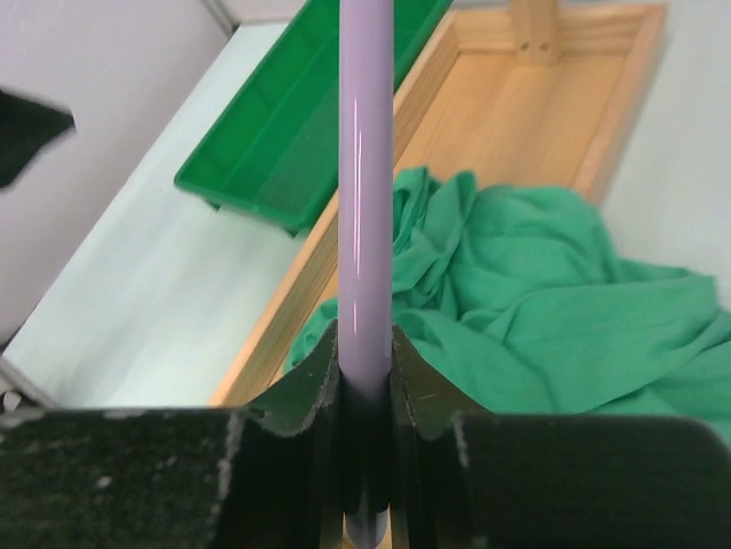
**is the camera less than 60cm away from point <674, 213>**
yes

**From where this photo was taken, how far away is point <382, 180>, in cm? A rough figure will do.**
I'd estimate 10cm.

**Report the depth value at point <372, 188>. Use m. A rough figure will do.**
0.10m, roughly.

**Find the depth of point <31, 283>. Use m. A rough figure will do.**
The camera is 0.75m from point <31, 283>.

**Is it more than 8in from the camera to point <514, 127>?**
yes

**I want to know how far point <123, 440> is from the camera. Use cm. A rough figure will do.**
Depth: 3cm.

